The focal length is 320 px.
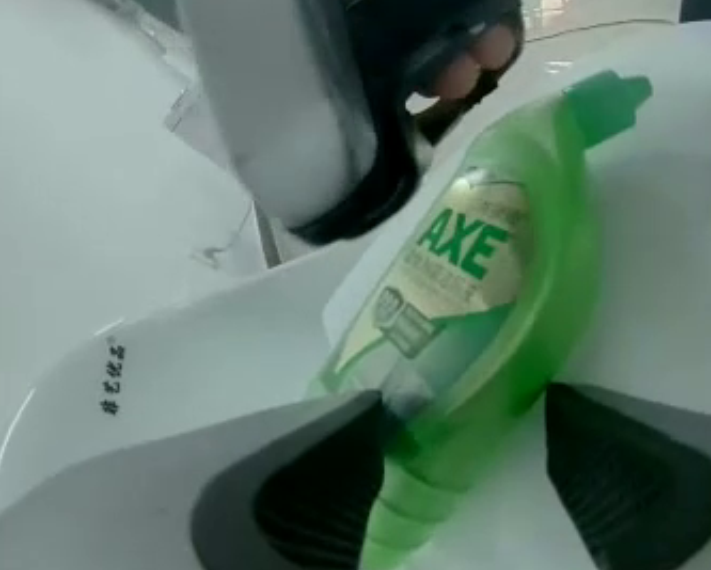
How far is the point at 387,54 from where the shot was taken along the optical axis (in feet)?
0.312

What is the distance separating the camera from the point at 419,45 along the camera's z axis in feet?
0.307

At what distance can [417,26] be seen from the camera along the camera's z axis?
0.092 m

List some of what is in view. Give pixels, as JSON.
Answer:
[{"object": "bottle", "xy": [485, 278]}, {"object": "cap", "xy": [622, 95]}]

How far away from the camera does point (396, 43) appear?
9.4 cm
